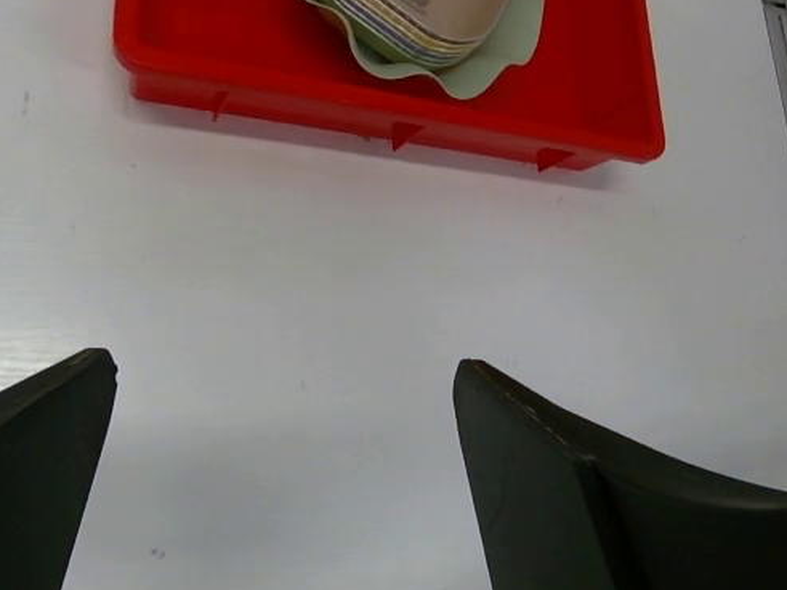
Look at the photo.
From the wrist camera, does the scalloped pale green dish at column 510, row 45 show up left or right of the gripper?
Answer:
Right.
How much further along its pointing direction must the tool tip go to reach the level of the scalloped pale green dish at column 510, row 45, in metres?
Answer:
About 0.389 metres.
